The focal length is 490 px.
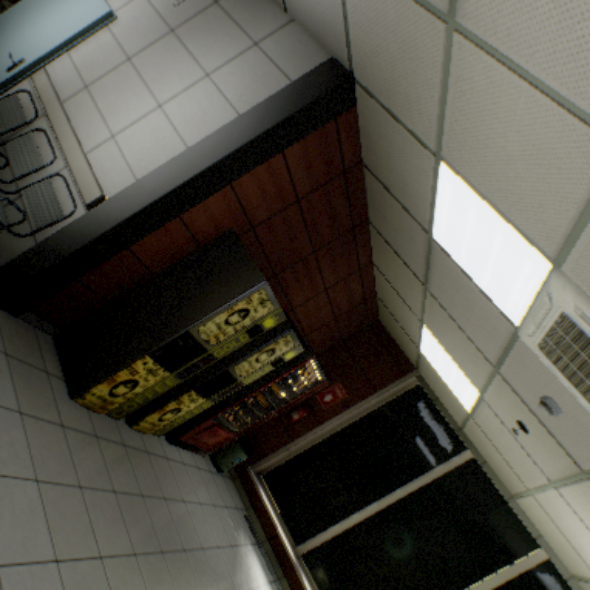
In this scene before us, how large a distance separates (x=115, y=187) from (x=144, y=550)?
2923 mm

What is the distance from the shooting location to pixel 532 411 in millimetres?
4600

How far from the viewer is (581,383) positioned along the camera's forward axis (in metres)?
3.36

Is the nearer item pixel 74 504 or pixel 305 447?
pixel 74 504

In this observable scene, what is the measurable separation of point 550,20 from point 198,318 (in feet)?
9.61

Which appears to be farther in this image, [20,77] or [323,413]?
[323,413]

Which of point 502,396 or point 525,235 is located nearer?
point 525,235

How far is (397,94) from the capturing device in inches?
133

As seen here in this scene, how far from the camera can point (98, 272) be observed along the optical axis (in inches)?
157

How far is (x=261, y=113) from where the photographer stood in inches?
151

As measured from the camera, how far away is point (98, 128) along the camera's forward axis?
13.7ft

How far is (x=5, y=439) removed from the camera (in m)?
2.86

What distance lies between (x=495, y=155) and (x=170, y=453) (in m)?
4.56

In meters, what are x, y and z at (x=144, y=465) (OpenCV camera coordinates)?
(-1.50, 1.68, 4.70)

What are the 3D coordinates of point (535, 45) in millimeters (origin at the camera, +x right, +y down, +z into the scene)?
(938, -1003, 2152)

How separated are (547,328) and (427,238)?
135cm

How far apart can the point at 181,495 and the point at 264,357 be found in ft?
5.74

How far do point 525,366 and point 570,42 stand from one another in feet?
8.83

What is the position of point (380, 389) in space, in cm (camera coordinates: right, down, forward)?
(123, 145, 783)

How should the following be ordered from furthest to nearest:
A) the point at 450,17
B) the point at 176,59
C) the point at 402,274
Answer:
the point at 402,274 > the point at 176,59 > the point at 450,17

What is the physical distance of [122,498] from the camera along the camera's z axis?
392 centimetres

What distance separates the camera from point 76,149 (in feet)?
13.4

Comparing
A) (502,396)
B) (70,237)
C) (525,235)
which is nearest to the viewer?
(525,235)
